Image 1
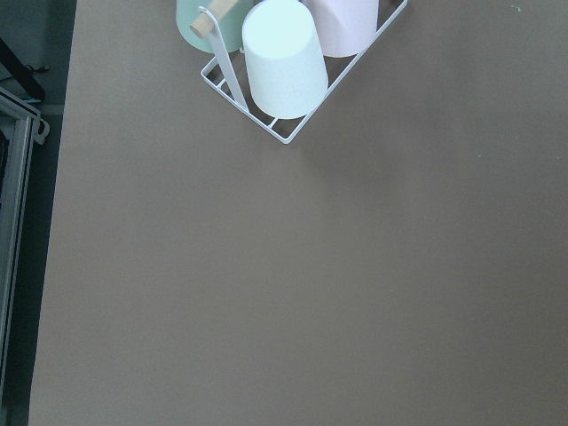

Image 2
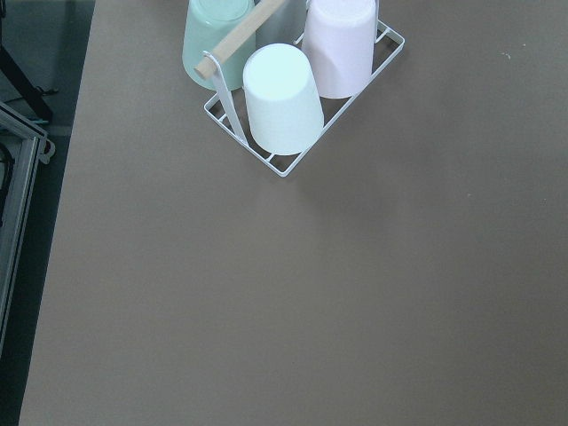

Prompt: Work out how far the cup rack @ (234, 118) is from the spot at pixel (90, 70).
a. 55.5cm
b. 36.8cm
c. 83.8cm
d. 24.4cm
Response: d

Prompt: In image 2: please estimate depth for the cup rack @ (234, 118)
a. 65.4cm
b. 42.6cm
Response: b

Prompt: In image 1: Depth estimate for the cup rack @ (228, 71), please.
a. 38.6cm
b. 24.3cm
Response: a

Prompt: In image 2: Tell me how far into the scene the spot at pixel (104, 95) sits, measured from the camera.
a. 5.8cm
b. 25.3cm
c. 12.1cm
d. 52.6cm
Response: d

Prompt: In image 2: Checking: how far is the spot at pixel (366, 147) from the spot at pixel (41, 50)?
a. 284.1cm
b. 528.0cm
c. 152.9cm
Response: c

